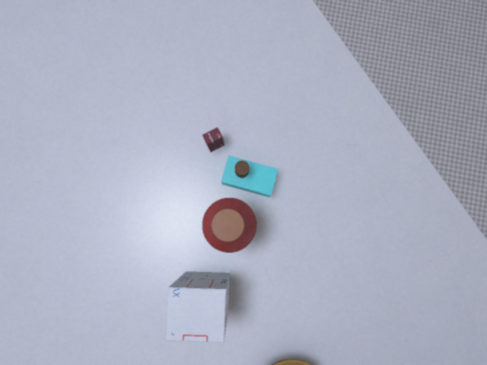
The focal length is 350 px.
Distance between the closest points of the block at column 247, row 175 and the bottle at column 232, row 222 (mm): 21
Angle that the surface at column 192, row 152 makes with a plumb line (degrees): 90
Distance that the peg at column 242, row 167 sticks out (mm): 30
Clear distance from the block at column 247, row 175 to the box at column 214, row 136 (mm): 21
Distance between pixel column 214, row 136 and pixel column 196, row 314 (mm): 213
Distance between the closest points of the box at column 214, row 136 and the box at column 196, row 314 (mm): 166
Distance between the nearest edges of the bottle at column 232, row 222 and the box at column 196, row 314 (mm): 36
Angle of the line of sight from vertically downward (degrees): 7
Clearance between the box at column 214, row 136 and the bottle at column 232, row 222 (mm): 76
